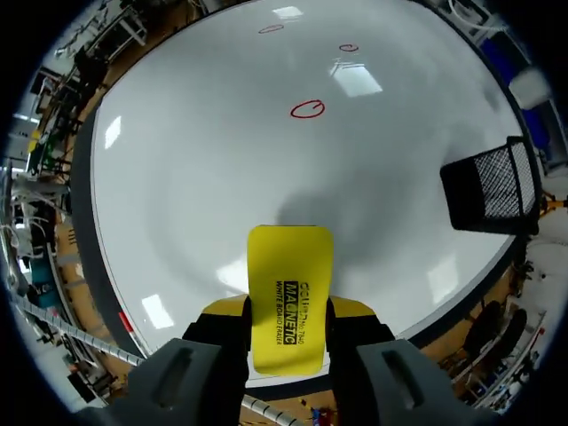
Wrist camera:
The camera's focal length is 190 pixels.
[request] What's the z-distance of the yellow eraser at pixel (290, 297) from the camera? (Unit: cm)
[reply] It's about 9.2 centimeters away.
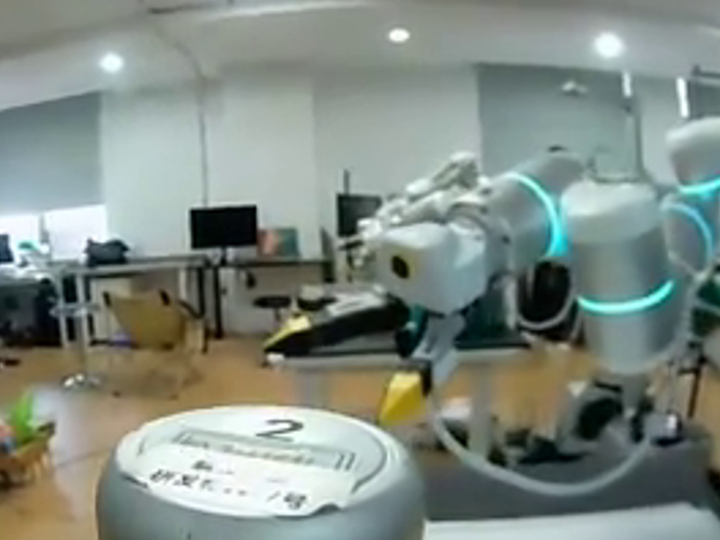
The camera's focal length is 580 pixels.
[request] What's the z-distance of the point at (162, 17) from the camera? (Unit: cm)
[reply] It's about 358.5 centimeters away.
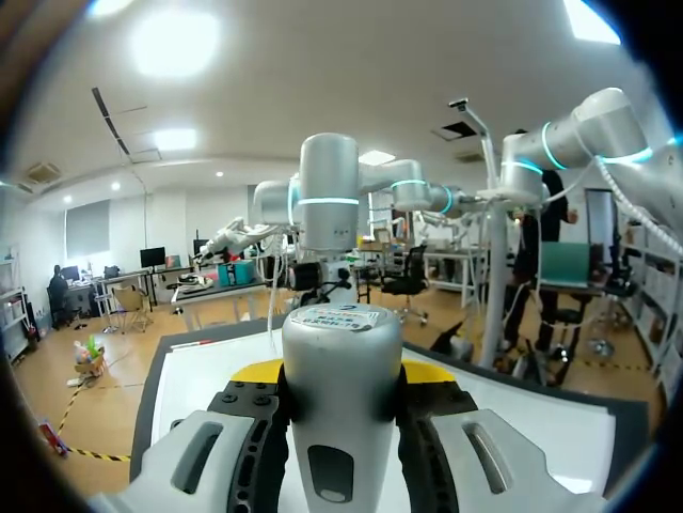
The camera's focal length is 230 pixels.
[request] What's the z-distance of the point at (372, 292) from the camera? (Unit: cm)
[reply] It's about 417.2 centimeters away.
